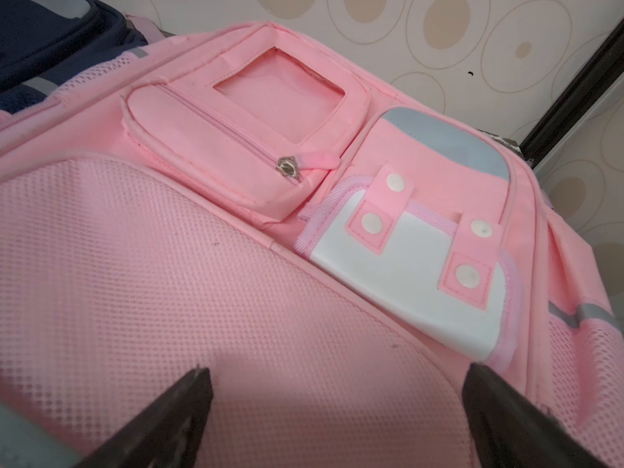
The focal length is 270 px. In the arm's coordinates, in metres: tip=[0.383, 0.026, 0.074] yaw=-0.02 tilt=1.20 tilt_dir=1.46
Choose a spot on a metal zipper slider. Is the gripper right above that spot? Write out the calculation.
Metal zipper slider: at (287, 166)
Going straight down, the gripper lands at: (332, 390)
Offset right in the picture: about -0.032 m
Offset up in the picture: about 0.105 m
Picture right, in the arm's axes = (cos(yaw), sin(yaw)) = (cos(-0.02), sin(-0.02)) = (1.000, -0.020)
Picture up, in the arm's axes = (-sin(yaw), cos(yaw)) = (0.020, 1.000)
Move = offset right * picture right + offset up * picture up = -0.032 * (1.000, -0.020) + 0.105 * (0.020, 1.000) = (-0.030, 0.106) m
New position = tip + move = (0.383, 0.026) + (-0.030, 0.106) = (0.353, 0.132) m
Distance to move = sqrt((-0.030)^2 + 0.106^2) = 0.110 m
Lined up (within 0.02 m)? 0.110 >= 0.02, so no
